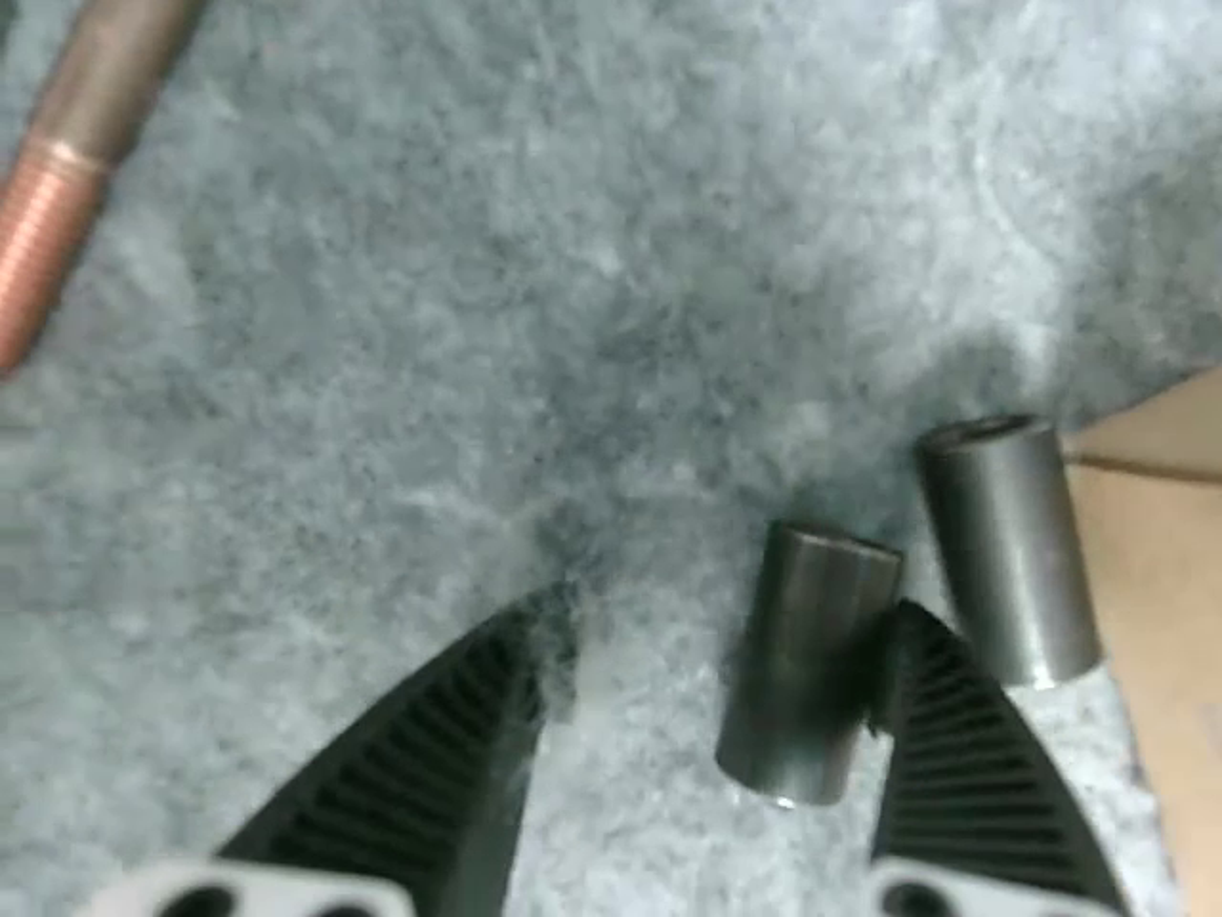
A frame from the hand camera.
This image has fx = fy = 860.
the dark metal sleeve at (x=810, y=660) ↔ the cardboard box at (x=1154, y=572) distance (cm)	5
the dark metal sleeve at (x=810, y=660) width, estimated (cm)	2
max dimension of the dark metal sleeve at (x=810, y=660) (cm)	4
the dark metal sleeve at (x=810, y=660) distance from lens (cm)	12
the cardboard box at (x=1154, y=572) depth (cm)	12
